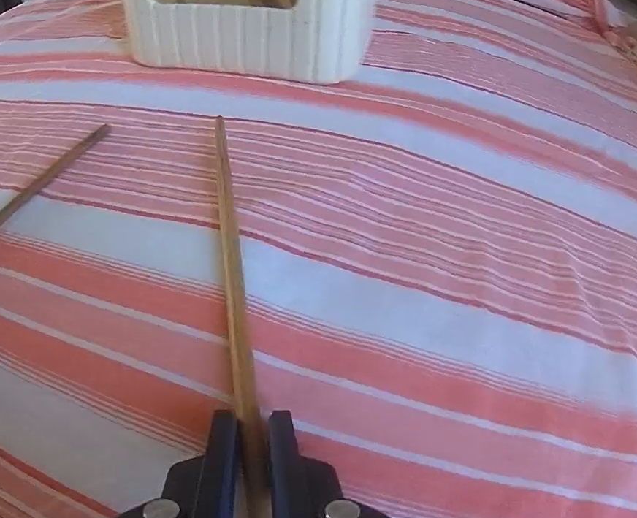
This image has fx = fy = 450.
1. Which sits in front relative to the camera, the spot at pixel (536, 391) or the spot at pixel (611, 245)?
the spot at pixel (536, 391)
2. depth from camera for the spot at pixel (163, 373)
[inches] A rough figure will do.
5 inches
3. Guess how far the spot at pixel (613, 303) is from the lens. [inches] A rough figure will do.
7 inches
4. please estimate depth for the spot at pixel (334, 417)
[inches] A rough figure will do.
5 inches
